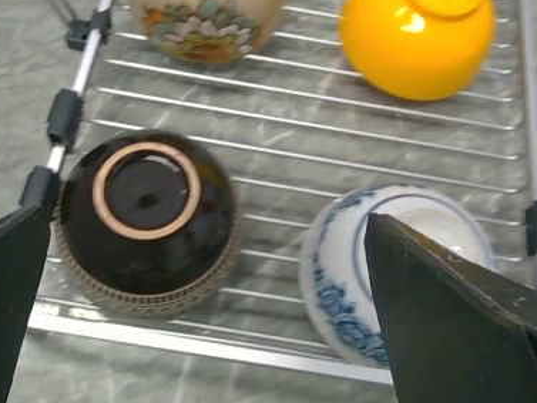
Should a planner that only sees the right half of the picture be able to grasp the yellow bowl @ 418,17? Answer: yes
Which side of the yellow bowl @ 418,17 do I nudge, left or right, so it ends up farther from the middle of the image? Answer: left
